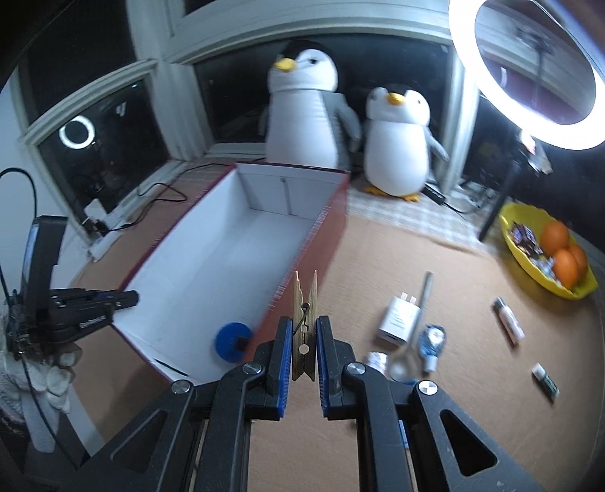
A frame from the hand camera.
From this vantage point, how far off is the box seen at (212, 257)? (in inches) 14.0 inches.
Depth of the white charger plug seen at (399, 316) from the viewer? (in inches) 9.6 inches.
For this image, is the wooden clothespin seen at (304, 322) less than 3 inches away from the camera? No.
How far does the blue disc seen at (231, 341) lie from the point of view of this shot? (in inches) 10.0 inches.
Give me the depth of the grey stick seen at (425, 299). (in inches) 10.8 inches.
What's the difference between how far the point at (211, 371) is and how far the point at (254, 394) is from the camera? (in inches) 6.9 inches.
